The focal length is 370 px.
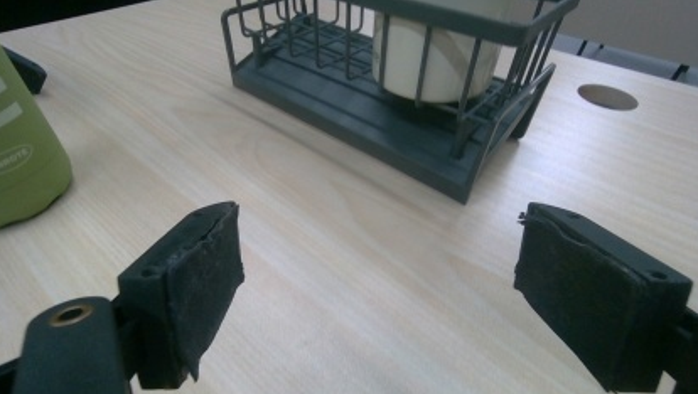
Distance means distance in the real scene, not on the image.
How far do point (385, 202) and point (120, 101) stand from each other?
0.796 feet

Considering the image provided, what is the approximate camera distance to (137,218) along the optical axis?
0.683 ft

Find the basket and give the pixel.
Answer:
(393, 101)

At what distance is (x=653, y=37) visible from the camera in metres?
1.294

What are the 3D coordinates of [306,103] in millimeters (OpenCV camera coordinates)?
(-33, -71, 279)

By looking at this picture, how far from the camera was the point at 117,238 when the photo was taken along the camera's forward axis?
197 millimetres

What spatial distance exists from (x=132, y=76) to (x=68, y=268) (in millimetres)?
222

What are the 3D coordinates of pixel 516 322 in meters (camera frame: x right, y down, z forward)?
(0.077, 0.058, 0.169)

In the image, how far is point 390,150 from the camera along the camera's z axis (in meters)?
0.242

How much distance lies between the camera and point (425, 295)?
17.8 cm

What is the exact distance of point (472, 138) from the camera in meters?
0.234

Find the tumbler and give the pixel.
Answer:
(440, 51)

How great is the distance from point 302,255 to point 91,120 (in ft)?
0.710

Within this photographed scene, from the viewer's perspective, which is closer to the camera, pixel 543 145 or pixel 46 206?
pixel 46 206

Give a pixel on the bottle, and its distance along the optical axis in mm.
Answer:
[17, 152], 186 mm

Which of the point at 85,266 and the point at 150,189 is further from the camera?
the point at 150,189

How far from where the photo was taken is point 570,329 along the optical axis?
77 mm

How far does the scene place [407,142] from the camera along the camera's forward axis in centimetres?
24.2

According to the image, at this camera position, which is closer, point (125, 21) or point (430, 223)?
point (430, 223)

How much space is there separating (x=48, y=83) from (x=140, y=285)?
367mm
